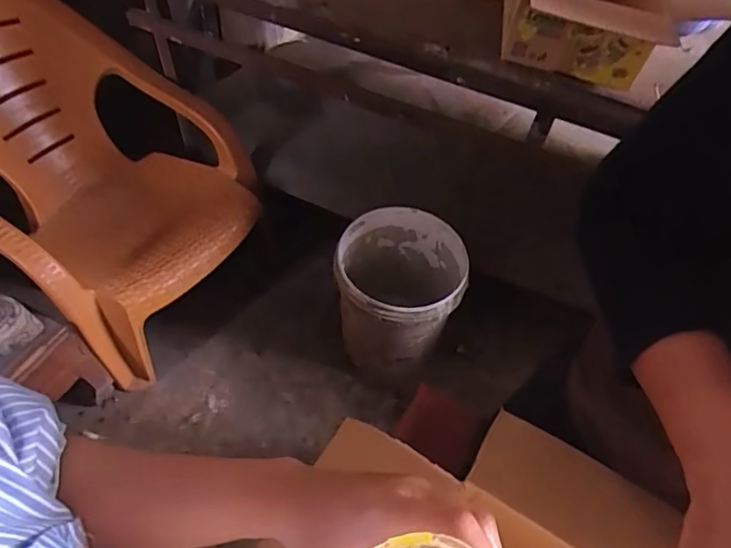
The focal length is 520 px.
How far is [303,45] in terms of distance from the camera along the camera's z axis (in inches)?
70.82

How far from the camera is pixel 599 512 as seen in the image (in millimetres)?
504

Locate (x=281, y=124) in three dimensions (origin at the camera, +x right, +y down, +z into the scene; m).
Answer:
(-0.244, -0.436, 1.553)

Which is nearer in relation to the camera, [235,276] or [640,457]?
[640,457]

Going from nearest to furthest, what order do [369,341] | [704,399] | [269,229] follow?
[704,399], [369,341], [269,229]

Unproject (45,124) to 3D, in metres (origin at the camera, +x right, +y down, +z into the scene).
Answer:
(-0.746, -0.348, 1.272)

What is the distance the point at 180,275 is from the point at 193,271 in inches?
1.11

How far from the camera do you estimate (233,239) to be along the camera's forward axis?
123.4 centimetres

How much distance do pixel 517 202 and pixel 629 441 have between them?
3.179ft

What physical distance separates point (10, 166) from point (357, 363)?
921 millimetres

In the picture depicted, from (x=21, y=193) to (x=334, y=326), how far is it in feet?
2.599

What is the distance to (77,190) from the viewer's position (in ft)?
4.509

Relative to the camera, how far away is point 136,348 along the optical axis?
3.922ft

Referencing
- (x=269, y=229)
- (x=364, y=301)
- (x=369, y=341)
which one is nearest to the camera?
(x=364, y=301)

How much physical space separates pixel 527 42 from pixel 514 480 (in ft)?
2.397

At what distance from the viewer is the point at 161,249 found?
1201mm

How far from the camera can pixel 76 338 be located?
1133 millimetres

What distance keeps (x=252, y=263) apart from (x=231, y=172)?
0.827 feet

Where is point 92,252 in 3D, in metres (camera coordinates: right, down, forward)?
(-0.682, -0.052, 1.346)

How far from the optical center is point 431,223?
128.6 centimetres

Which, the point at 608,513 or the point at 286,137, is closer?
the point at 608,513

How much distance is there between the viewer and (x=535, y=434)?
0.530 metres

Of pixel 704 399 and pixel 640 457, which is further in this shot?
pixel 640 457
